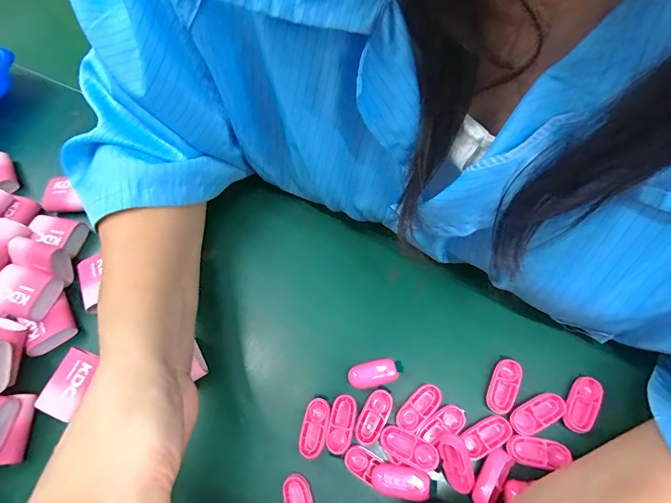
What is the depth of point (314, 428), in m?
0.227
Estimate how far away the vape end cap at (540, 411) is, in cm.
22.3
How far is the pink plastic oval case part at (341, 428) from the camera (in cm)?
22.9
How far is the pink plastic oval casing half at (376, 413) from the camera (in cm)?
23.1
